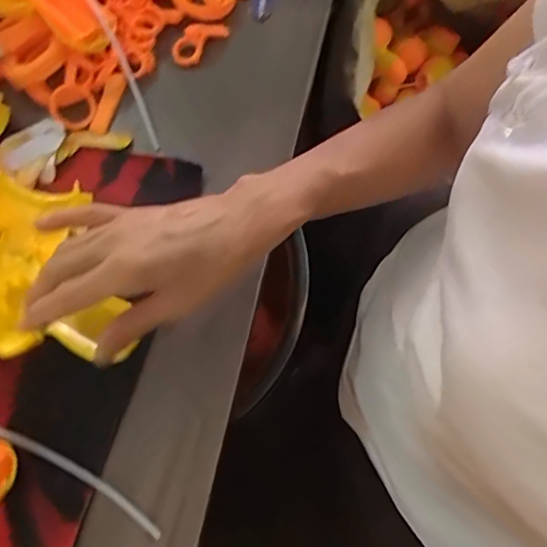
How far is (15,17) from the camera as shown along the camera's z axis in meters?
0.410

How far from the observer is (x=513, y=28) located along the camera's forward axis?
0.350 m

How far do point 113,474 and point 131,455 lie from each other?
0.053ft

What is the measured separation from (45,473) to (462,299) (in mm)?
277

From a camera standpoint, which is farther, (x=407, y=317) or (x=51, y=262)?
(x=407, y=317)

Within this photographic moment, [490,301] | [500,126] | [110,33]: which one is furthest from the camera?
[110,33]

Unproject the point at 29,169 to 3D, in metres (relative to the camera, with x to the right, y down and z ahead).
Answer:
(-0.192, -0.082, 0.411)

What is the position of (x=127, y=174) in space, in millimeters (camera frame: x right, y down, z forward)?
(-115, -78, 412)

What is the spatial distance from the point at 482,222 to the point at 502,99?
0.074 metres

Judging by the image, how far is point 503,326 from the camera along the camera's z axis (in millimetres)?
229

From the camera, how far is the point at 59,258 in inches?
12.36

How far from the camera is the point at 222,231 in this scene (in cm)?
30.4

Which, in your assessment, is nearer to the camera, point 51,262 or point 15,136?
point 51,262

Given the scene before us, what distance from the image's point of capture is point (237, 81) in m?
0.441

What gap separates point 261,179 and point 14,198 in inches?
7.50

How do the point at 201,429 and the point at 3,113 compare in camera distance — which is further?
the point at 3,113

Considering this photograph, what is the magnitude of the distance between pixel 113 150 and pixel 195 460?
0.802 ft

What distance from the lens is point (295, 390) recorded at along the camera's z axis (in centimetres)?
50.6

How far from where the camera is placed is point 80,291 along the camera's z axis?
11.65 inches

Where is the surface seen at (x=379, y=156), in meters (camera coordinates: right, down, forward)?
(0.072, -0.079, 0.356)

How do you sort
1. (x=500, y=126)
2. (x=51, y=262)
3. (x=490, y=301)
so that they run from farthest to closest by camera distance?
(x=51, y=262) > (x=500, y=126) > (x=490, y=301)

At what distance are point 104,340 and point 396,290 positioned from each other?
222 millimetres

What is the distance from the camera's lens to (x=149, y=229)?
11.88 inches
